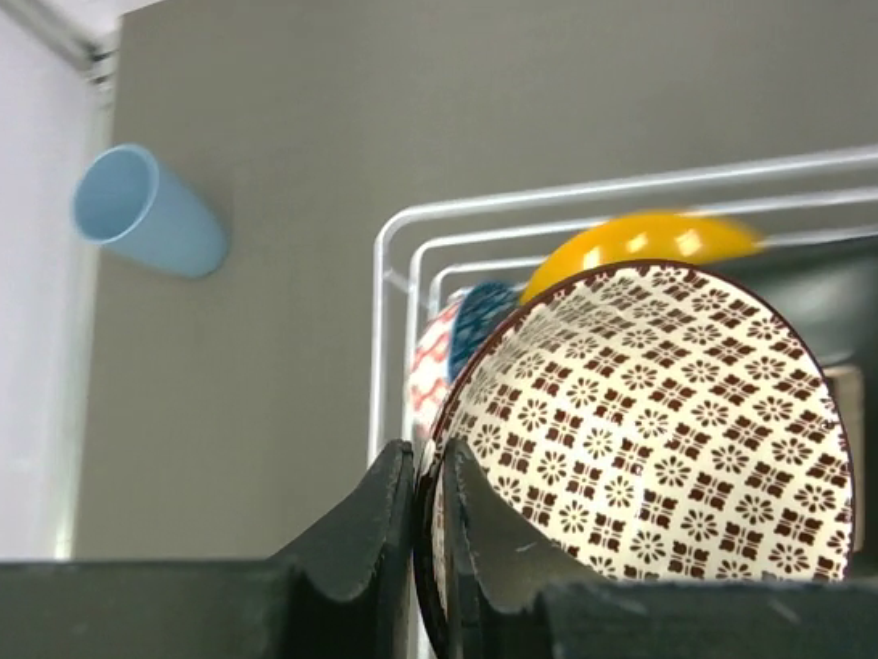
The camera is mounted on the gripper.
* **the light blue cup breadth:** 7.3 cm
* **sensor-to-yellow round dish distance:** 31.5 cm
